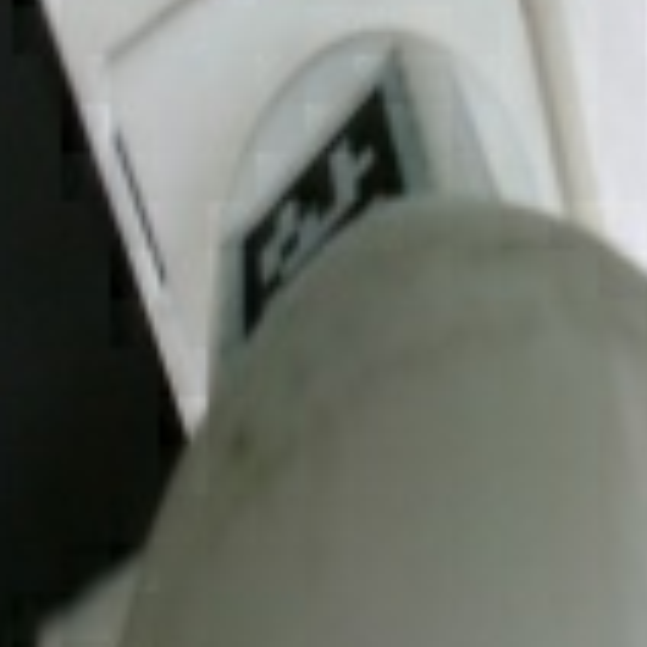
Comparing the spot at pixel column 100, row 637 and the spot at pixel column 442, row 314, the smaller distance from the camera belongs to the spot at pixel column 442, row 314.
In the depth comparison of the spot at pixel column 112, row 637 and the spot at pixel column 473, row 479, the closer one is the spot at pixel column 473, row 479.
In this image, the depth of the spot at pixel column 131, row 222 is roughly 192mm.
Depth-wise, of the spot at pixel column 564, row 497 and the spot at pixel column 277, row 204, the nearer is the spot at pixel column 564, row 497.
